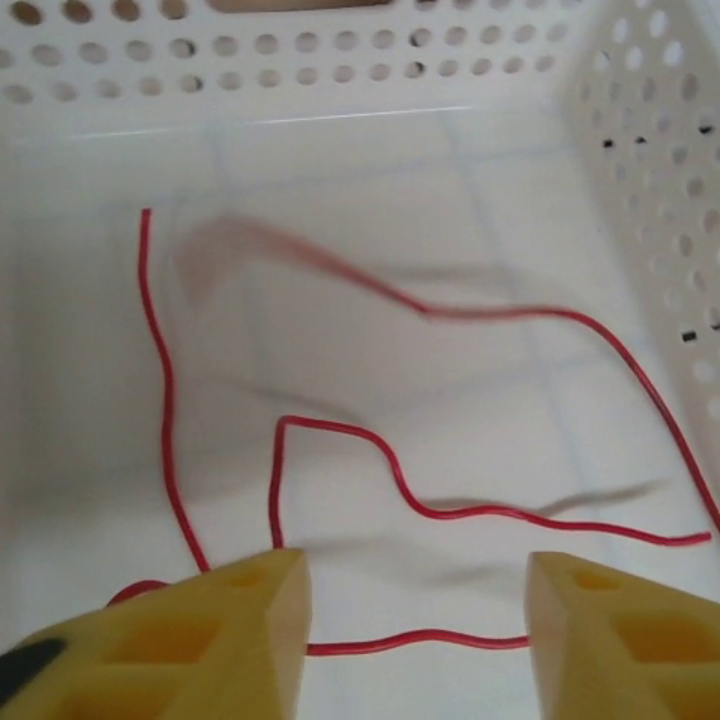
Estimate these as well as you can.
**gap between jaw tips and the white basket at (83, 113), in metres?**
0.22 metres.

